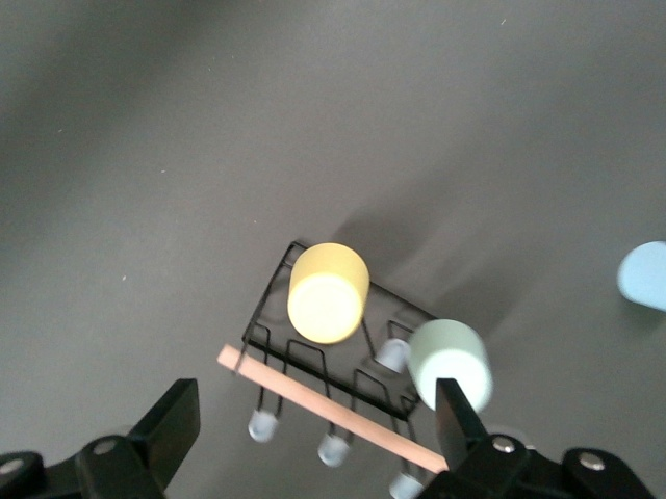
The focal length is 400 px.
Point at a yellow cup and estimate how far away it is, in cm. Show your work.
Position in the image: (328, 295)
Edge pixels: (288, 287), (366, 300)
Size in pixels = sqrt((366 - 288)^2 + (300 - 287)^2) = 79 px
True size ≈ 6.0 cm
Distance from the camera = focal length * true size / size in pixels = 400 * 6.0 / 79 = 30.4 cm
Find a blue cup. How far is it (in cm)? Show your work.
Position in the image: (645, 276)
Edge pixels: (641, 244), (641, 305)
Size in pixels = 305 - 244 = 61 px
True size ≈ 7.0 cm
Distance from the camera = focal length * true size / size in pixels = 400 * 7.0 / 61 = 45.9 cm
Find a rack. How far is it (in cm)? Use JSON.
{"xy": [266, 324], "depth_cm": 46.9}
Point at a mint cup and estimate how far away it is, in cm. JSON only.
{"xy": [450, 364], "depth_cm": 32.0}
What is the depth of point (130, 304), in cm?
45.8
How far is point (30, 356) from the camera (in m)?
0.464
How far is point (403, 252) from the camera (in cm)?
45.9
